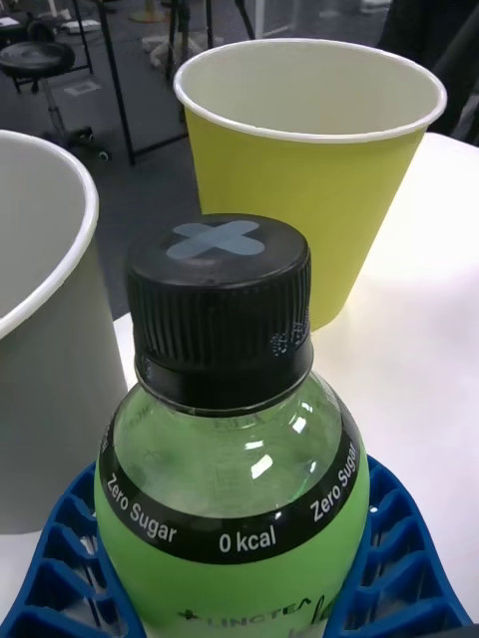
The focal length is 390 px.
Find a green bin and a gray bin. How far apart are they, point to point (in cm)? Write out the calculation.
Green bin: pixel (299, 189), depth ≈ 27.3 cm
Gray bin: pixel (40, 399), depth ≈ 19.0 cm
Gap across the image ≈ 19.1 cm
Depth gap = 27.3 - 19.0 = 8.3 cm
Distance = sqrt(gap across the image^2 + depth gap^2) = sqrt(19.1^2 + 8.3^2) = 20.8 cm
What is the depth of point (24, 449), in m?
0.206
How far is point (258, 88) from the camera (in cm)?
38.3
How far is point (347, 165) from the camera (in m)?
0.257
